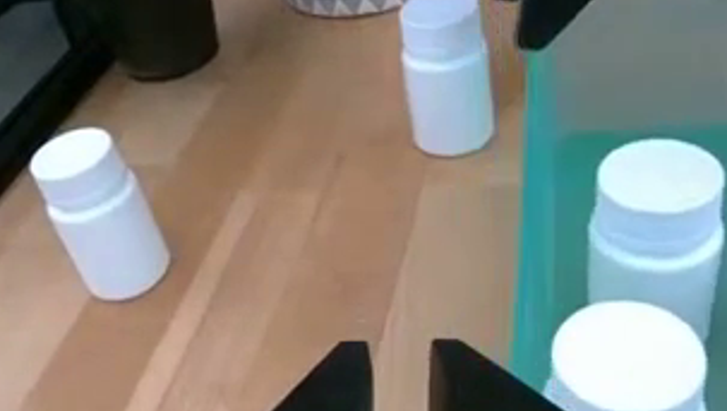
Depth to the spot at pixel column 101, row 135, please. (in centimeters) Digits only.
32.7
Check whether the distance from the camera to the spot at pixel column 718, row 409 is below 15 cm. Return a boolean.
false
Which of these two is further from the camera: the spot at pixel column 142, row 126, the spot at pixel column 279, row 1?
spot at pixel column 279, row 1
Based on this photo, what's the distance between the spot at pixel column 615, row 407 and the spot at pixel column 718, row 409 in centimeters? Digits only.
9.3
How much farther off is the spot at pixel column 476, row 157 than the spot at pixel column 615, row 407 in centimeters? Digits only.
19.9
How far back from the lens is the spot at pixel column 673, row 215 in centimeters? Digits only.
24.2
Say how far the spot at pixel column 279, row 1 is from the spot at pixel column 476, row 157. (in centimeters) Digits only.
25.2
